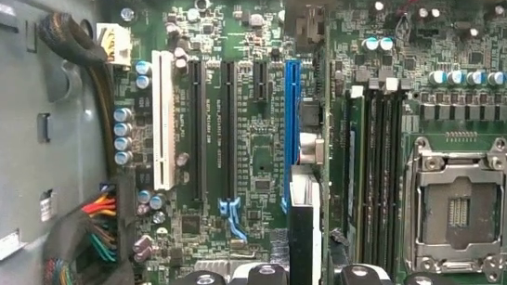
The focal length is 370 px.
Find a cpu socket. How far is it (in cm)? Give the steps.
Location: (458, 209)
Edge pixels: (456, 272), (460, 152)
Size in the image = √((460 − 456)² + (272 − 152)²) = 120 px
Actual size ≈ 8.4 cm
Distance from the camera = focal length × actual size ÷ size in the image = 370 × 8.4 ÷ 120 = 25.9 cm
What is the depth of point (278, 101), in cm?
24.0
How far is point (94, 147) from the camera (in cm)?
22.3
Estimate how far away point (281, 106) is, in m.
0.241
